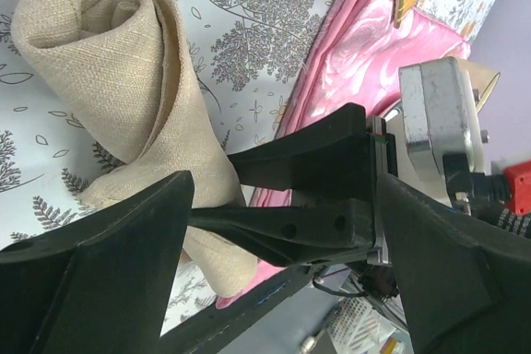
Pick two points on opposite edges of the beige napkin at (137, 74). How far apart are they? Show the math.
True size ~ 5.2 cm
Edge pixels: (64, 100), (189, 57)
Size in the image = sqrt((189 - 64)**2 + (100 - 57)**2) = 132 px
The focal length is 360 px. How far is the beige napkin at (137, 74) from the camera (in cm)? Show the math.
Depth = focal length * true size / size in the image = 360 * 5.2 / 132 = 14.2 cm
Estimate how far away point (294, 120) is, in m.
0.31
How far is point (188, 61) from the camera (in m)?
0.16
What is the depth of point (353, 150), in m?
0.20
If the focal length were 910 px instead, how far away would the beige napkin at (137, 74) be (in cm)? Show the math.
Depth = focal length * true size / size in the image = 910 * 5.2 / 132 = 35.8 cm
